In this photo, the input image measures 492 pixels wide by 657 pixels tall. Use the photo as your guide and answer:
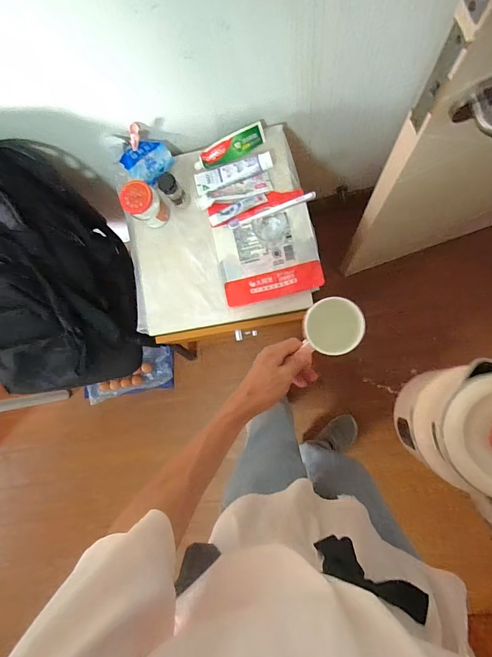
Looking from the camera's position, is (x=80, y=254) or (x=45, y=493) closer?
(x=80, y=254)

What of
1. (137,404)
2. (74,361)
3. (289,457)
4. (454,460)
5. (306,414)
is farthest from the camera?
(137,404)

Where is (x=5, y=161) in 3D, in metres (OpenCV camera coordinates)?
(-0.465, -0.324, 0.687)

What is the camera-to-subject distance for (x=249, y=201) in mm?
818

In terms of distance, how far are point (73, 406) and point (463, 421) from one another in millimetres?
1572

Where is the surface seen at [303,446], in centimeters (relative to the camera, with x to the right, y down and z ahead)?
(18.9, 38.9, 117.1)

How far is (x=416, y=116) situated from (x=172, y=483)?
544 millimetres

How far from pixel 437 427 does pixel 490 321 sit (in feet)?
4.104

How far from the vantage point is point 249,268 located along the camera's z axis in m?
0.819

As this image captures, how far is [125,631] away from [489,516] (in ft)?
1.191

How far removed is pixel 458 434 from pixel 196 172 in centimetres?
74.8

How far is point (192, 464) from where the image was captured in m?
0.410

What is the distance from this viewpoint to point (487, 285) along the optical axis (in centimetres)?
140.4

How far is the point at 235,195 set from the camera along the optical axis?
814mm

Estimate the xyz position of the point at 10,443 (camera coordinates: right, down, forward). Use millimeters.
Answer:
(-1015, 494, 1534)

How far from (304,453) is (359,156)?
0.918 m

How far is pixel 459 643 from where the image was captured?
0.416 metres

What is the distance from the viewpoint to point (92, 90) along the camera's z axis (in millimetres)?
688

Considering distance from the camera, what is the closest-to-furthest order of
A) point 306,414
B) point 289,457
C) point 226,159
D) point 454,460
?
1. point 454,460
2. point 289,457
3. point 226,159
4. point 306,414

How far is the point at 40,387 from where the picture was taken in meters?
0.975

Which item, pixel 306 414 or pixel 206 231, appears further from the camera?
pixel 306 414

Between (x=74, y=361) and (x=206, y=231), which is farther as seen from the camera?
(x=74, y=361)

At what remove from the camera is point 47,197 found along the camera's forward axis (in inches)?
30.43
